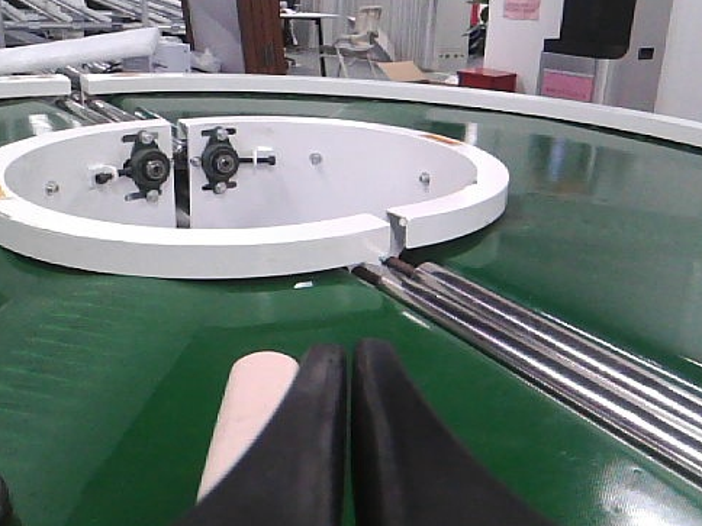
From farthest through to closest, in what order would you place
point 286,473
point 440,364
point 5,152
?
point 5,152, point 440,364, point 286,473

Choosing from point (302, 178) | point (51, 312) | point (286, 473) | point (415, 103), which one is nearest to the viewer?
point (286, 473)

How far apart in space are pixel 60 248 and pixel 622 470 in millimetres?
477

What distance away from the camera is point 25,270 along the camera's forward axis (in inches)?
24.96

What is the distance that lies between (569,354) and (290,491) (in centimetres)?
49.8

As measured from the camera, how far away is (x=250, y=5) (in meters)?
1.97

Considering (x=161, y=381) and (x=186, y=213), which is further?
(x=186, y=213)

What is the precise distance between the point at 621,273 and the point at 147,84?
1177mm

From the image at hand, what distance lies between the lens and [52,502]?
15.07 inches

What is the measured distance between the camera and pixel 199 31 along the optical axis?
89.12 inches

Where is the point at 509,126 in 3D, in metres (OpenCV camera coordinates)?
(0.314, -0.270, 1.408)

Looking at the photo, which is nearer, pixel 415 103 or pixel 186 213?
pixel 186 213

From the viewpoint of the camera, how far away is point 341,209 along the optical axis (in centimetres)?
113.0

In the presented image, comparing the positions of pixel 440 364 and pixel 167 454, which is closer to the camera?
pixel 167 454

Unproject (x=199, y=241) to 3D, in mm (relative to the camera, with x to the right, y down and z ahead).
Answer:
(-130, -19, 617)

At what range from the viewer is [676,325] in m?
0.60

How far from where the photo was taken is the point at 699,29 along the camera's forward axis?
10.550 feet

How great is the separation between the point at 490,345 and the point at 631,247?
306 mm

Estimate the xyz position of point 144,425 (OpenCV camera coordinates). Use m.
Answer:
(-0.123, 0.097, 0.439)

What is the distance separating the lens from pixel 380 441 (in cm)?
8.9

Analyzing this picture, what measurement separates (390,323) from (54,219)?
321mm

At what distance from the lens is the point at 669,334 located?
58.6 cm

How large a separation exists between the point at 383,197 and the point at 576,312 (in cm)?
52.4
